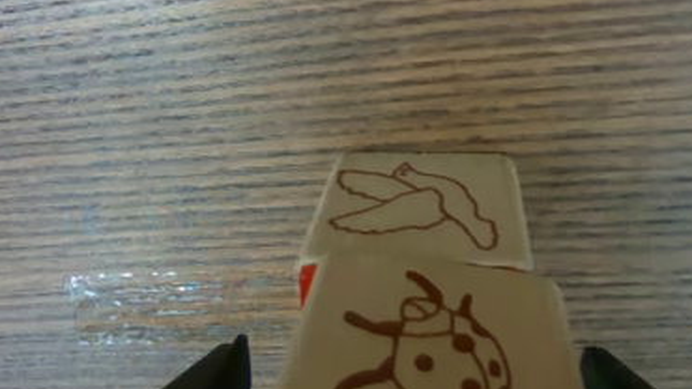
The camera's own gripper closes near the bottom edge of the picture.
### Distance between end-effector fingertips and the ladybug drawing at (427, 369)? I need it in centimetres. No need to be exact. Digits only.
4

